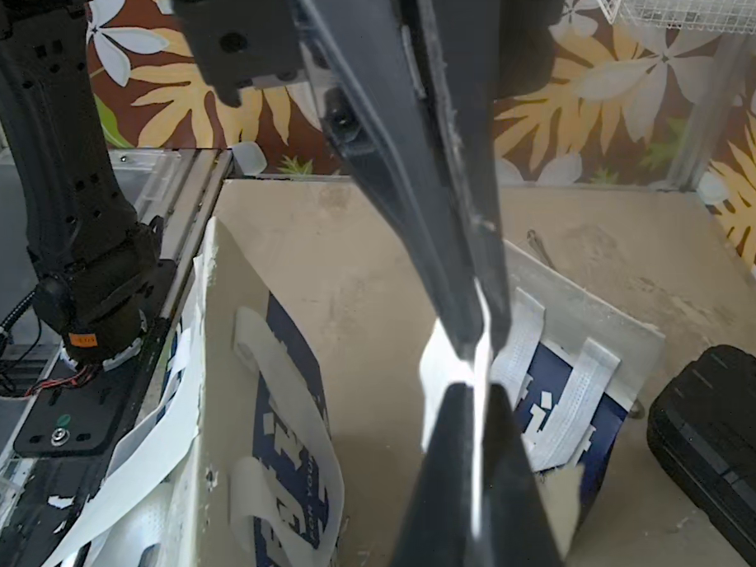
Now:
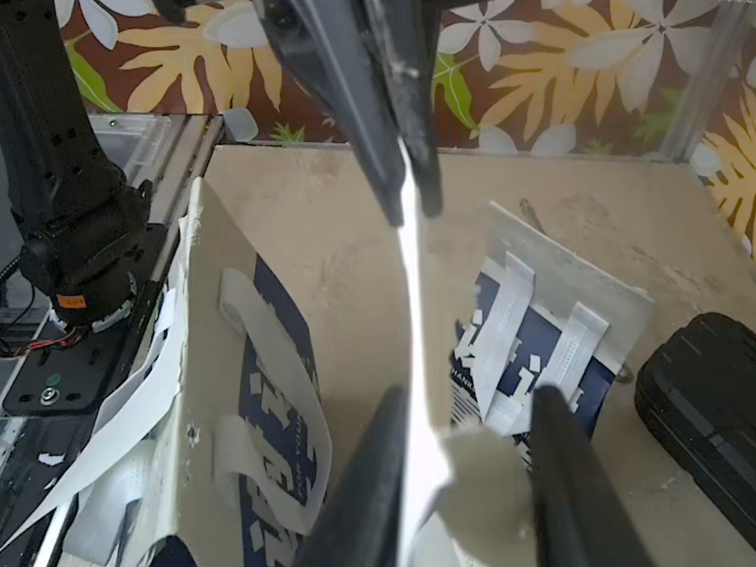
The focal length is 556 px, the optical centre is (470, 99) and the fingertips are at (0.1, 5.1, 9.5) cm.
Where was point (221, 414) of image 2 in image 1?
[237, 456]
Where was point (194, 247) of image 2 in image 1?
[210, 288]
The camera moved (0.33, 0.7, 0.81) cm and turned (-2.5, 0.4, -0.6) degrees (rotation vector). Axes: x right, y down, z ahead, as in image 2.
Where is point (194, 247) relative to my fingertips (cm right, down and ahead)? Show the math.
In image 1: (210, 288)
Lens distortion: small
Corrected for the turn = (210, 288) rotated by (2.5, -0.4, 0.6) degrees = (207, 259)
Parallax in x = 207 − 194 = 13 px
Pixels from centre = 207 − 470 = -263 px
Depth = (focal length × move right − pixels from centre × move ahead) / parallax = (556 × 0.33 − (-263) × 0.81) / 13 = (183.48 − (-213.03)) / 13 = 396.51 / 13 = 30.5 cm
Right of the camera ≈ -15.2 cm
Down from the camera ≈ 7.6 cm
Offset = (right, down, depth) − fingertips = (-15.2, 7.6, 30.5) − (0.1, 5.1, 9.5) = (-15.3, 2.5, 21.0) cm
Between the fingers? no
